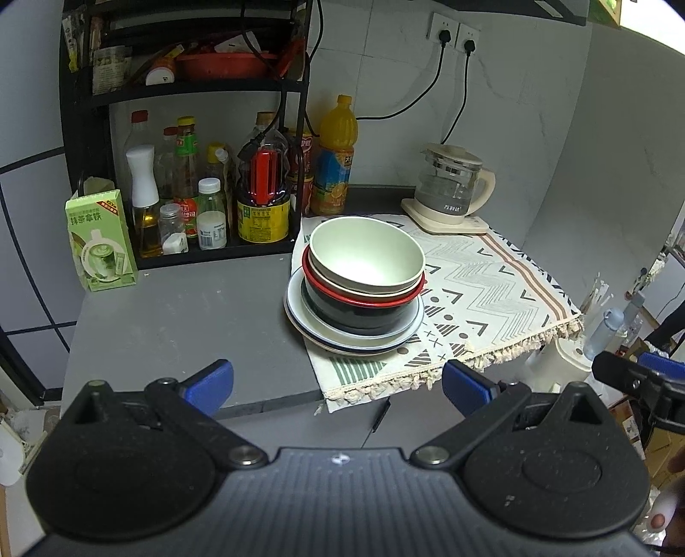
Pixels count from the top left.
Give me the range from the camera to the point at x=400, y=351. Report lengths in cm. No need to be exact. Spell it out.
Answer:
forty-five centimetres
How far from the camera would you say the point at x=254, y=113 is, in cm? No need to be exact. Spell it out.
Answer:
fifty-nine centimetres
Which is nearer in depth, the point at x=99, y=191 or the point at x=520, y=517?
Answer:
the point at x=520, y=517
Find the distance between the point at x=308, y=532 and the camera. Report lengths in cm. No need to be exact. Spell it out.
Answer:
four centimetres
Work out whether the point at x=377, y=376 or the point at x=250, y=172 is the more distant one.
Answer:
the point at x=250, y=172
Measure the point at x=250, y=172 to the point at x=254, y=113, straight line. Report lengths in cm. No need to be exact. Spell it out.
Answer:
nineteen centimetres
